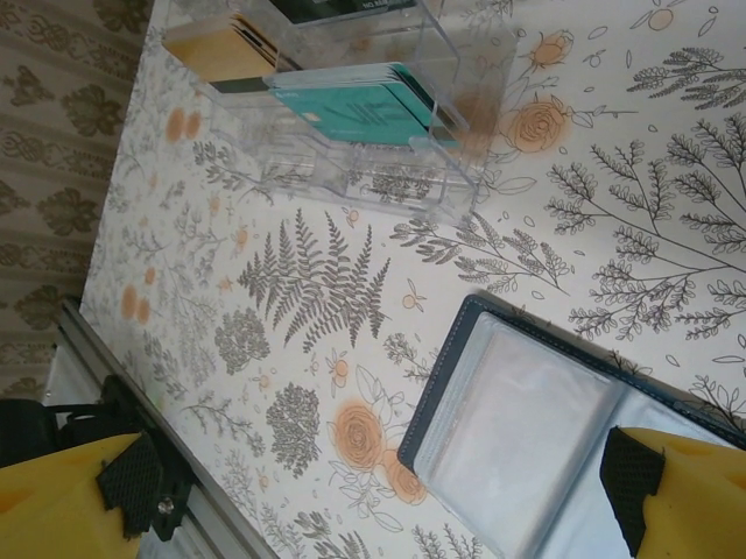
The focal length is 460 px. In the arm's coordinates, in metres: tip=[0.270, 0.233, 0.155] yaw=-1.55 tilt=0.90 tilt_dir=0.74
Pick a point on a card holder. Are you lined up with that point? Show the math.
Card holder: pixel (516, 412)
Spot straight below the gripper: (574, 405)
Offset right in the image ~ -0.026 m
Offset up in the image ~ -0.004 m
Image right, in the arm's axes = (cos(yaw), sin(yaw)) = (cos(-1.55), sin(-1.55)) = (0.021, -1.000)
Image up, in the arm's axes = (-sin(yaw), cos(yaw)) = (1.000, 0.021)
Move = offset right * image right + offset up * image up = -0.026 * (0.021, -1.000) + (-0.004) * (1.000, 0.021) = (-0.005, 0.026) m
Goal = tip + move = (0.270, 0.233) + (-0.005, 0.026) = (0.265, 0.259) m
Length of the move = sqrt((-0.005)**2 + 0.026**2) = 0.026 m
Lined up (within 0.02 m)? 0.026 >= 0.02, so no
